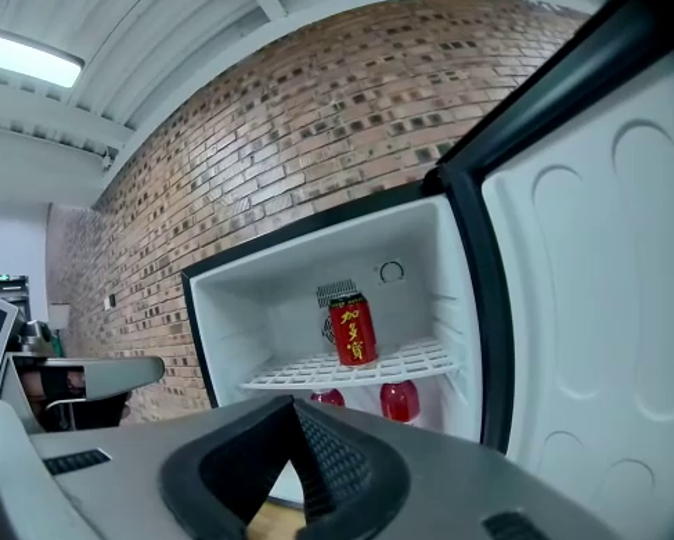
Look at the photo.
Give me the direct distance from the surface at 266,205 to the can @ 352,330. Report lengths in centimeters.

about 60.3 centimeters

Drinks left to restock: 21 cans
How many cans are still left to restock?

There are 21 cans left to restock.

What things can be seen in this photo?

There is an open fridge with a red can on a white shelf, red items below the shelf, a brick wall, a ceiling light and part of a gripper.

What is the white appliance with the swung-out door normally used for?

Keeping food and drinks cold

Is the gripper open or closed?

The gripper looks slightly open, with a gap between its fingertips.

